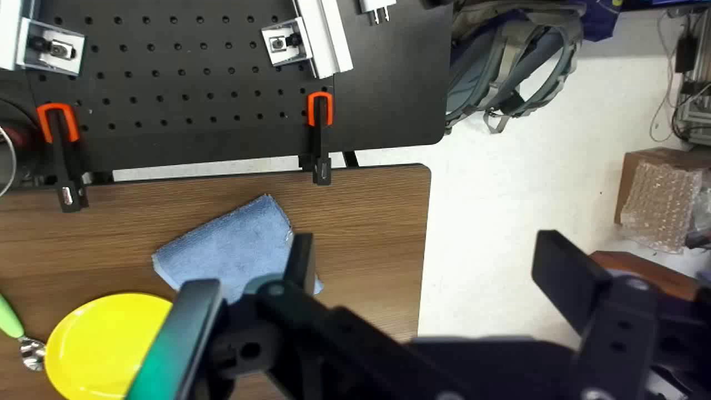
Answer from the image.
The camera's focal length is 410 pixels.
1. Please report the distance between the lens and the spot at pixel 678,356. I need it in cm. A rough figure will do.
Around 12 cm.
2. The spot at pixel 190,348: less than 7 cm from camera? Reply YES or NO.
NO.
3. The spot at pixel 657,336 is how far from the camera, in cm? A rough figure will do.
Around 10 cm.
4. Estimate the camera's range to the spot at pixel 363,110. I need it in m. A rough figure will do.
Around 0.51 m.
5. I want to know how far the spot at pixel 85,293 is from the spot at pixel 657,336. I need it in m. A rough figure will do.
Around 0.58 m.
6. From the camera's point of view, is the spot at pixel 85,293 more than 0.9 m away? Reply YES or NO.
NO.
